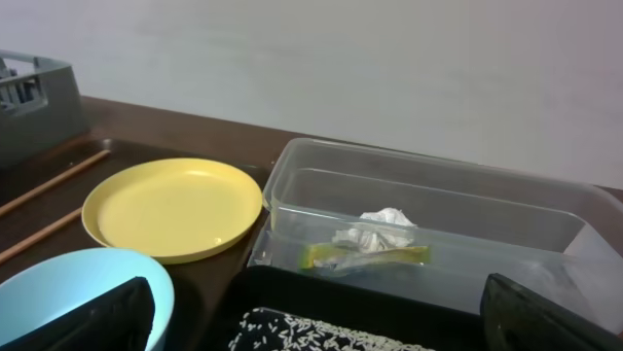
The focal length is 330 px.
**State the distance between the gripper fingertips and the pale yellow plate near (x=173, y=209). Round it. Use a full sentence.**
The pale yellow plate lies roughly 32 cm from the fingertips.

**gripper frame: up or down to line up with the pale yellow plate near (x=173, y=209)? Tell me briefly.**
Shift down.

